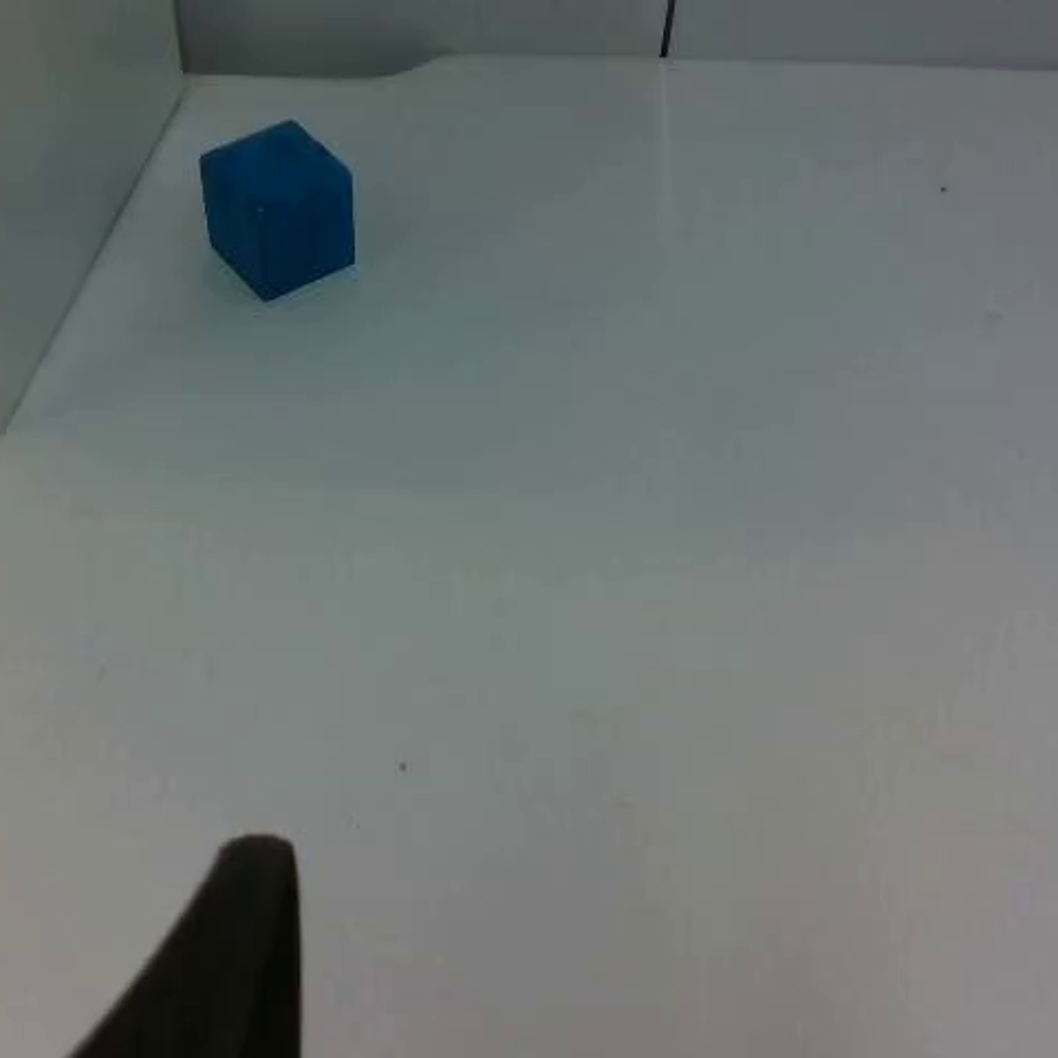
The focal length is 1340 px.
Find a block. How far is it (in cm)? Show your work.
Position in the image: (281, 210)
Edges: (251, 135), (310, 282)
Apparent span = √((310 - 251)² + (282 - 135)²) = 158 px
Real span ≈ 6.9 cm
Depth = focal length × real span / apparent span = 1340 × 6.9 / 158 = 58.5 cm
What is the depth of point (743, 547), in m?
0.495
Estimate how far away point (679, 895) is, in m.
0.411
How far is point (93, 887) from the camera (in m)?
0.422
